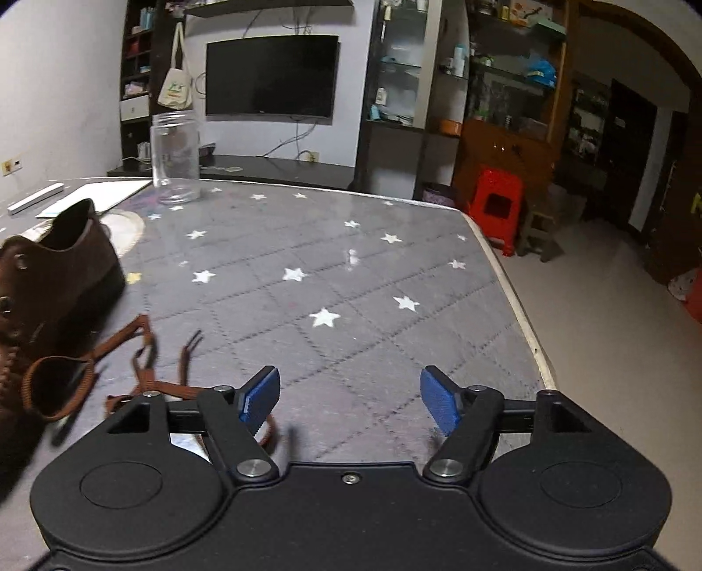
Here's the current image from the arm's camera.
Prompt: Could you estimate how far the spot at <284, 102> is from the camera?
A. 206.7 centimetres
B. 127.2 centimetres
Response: A.

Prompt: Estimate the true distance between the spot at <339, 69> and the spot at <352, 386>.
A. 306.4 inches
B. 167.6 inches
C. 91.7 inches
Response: C.

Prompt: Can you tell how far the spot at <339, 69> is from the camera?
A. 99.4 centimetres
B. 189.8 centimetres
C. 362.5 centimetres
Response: B.

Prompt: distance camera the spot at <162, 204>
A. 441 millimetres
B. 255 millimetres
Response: A.

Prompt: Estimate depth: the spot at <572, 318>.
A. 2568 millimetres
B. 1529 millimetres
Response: B.

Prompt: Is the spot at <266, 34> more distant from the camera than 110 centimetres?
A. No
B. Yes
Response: B.

